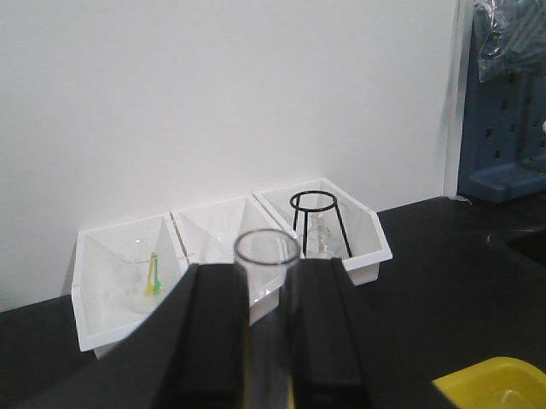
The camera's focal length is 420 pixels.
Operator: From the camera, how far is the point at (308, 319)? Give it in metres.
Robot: 0.086 metres
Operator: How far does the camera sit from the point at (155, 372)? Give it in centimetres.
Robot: 6.8 centimetres
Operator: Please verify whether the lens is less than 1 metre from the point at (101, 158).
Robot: Yep
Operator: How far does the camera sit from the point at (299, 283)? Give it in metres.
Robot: 0.099 metres
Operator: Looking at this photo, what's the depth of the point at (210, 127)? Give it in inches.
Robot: 29.4 inches
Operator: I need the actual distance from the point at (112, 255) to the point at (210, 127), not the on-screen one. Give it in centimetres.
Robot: 28.5 centimetres
